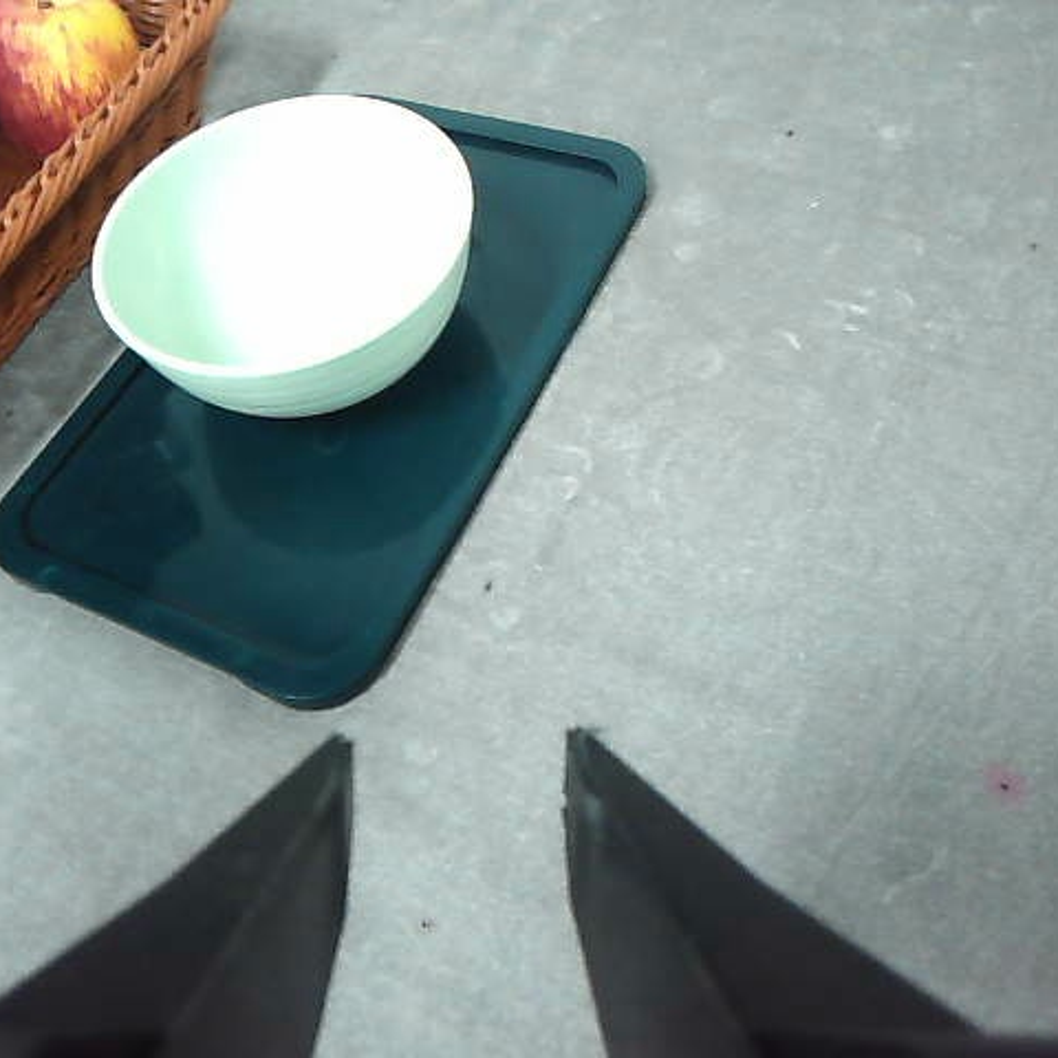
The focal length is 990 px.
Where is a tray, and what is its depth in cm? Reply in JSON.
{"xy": [276, 549], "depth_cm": 34.3}
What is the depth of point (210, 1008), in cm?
7.1
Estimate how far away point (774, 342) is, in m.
0.362
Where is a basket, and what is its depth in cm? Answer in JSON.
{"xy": [23, 243], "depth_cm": 37.0}
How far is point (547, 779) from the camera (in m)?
0.293
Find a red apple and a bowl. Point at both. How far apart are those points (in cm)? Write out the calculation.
Red apple: at (51, 56), depth ≈ 40.3 cm
Bowl: at (283, 258), depth ≈ 39.0 cm
Difference in the image plane ≈ 12.7 cm
Depth difference = 40.3 - 39.0 = 1.3 cm
Distance = sqrt(difference in the image plane^2 + depth difference^2) = sqrt(12.7^2 + 1.3^2) = 12.8 cm
